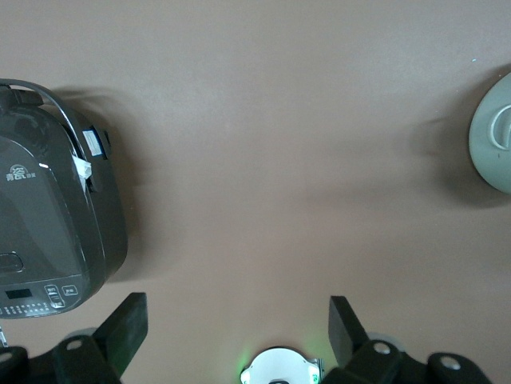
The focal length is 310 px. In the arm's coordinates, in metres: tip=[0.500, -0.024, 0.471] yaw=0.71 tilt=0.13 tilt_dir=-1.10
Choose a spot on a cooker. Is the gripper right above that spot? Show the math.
Cooker: at (49, 215)
Going straight down, the gripper lands at: (259, 177)
Gap right in the picture ≈ -0.312 m
Gap up in the picture ≈ -0.024 m
Picture right, in the arm's axes = (cos(yaw), sin(yaw)) = (cos(0.71), sin(0.71)) = (0.758, 0.652)
Picture up, in the arm's axes = (-sin(yaw), cos(yaw)) = (-0.652, 0.758)
Move = gap right × picture right + gap up × picture up = -0.312 × (0.758, 0.652) + (-0.024) × (-0.652, 0.758) = (-0.221, -0.222) m
Goal = tip + move = (0.500, -0.024) + (-0.221, -0.222) = (0.279, -0.246) m
Distance to move = √((-0.221)² + (-0.222)²) = 0.313 m
Lined up (within 0.02 m)? 0.313 ≥ 0.02, so no
